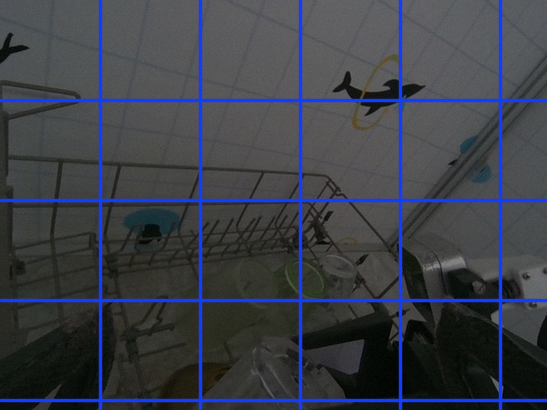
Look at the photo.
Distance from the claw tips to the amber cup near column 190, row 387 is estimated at 257 mm.
